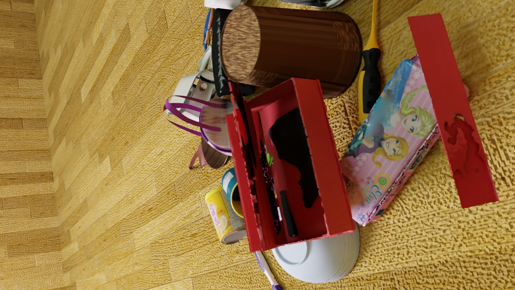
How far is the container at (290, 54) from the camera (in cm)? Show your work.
Endpoints: (220, 46), (361, 56)
True span ≈ 20.2 cm
Apparent span = √((361 − 220)² + (56 − 46)²) = 141 px
Focal length ≈ 440 px
Depth = focal length × true span ÷ apparent span = 440 × 20.2 ÷ 141 = 63.0 cm
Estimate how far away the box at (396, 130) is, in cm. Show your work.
Endpoints: (418, 56), (359, 224)
True span ≈ 22.8 cm
Apparent span = √((418 − 359)² + (224 − 56)²) = 178 px
Depth = focal length × true span ÷ apparent span = 440 × 22.8 ÷ 178 = 56.4 cm
